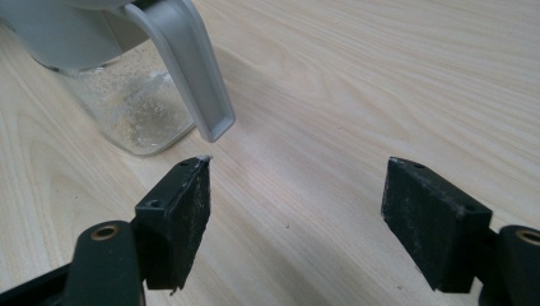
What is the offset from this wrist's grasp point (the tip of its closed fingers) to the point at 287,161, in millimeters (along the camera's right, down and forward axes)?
(2, -2, 52)

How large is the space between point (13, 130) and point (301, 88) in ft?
0.70

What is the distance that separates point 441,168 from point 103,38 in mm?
179

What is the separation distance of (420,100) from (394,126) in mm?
32

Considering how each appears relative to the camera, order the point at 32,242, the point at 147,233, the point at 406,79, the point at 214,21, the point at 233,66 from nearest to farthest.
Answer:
the point at 147,233 → the point at 32,242 → the point at 406,79 → the point at 233,66 → the point at 214,21

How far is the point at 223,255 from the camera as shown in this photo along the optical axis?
0.439ft

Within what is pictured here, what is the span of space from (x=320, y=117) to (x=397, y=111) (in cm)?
5.1

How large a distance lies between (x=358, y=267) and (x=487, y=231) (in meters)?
0.07

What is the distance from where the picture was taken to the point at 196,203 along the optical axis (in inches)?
3.30

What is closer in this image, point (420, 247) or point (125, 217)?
point (420, 247)

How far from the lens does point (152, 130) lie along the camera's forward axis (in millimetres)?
166

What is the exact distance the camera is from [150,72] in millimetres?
143

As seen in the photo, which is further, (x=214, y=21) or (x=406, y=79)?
(x=214, y=21)

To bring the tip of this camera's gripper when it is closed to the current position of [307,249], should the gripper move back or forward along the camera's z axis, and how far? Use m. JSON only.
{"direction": "forward", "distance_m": 0.020}

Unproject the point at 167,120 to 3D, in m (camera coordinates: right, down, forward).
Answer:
(-0.062, -0.020, 0.168)

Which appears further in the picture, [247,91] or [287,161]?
[247,91]

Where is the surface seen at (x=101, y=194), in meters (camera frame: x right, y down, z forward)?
(-0.099, 0.024, 0.161)

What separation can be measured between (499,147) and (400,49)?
0.11m

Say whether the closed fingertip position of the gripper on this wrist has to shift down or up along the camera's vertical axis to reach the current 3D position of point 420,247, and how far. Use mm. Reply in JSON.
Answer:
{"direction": "down", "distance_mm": 20}

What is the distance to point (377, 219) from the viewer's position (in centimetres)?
13.8

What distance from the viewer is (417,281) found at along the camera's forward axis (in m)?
0.12

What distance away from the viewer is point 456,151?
0.16 meters

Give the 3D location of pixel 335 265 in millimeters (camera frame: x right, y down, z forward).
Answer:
(30, 52, 127)

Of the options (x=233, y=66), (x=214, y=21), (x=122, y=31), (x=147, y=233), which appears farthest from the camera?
(x=214, y=21)

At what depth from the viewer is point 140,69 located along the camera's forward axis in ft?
0.46

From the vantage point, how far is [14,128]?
0.670 ft

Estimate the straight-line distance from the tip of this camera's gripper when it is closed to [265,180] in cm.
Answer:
4.8
